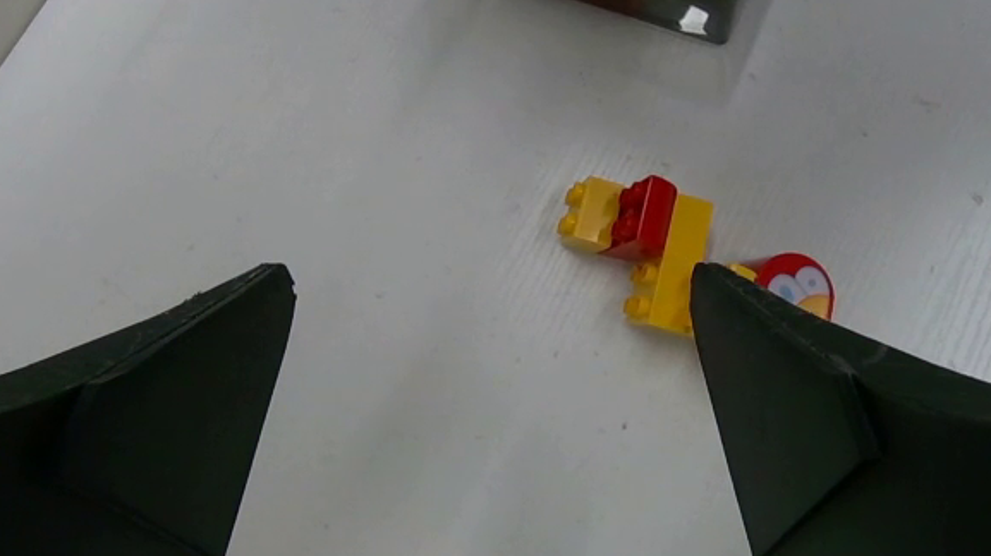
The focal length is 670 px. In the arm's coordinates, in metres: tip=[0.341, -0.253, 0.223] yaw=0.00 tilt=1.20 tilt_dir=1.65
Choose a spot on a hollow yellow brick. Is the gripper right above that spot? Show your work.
Hollow yellow brick: at (656, 302)
Where the gripper would land: (581, 354)
Offset right in the image ≈ 0.039 m
Offset up in the image ≈ 0.019 m
Image right, in the arm's axes = (cos(yaw), sin(yaw)) = (cos(0.00), sin(0.00)) = (1.000, 0.000)
Image up, in the arm's axes = (-sin(yaw), cos(yaw)) = (0.000, 1.000)
Move = offset right × image right + offset up × image up = 0.039 × (1.000, 0.000) + 0.019 × (0.000, 1.000) = (0.039, 0.019) m
Target = tip + move = (0.341, -0.253) + (0.039, 0.019) = (0.380, -0.234) m
Distance to move = √(0.039² + 0.019²) = 0.043 m
Lined up (within 0.02 m)? 0.043 ≥ 0.02, so no
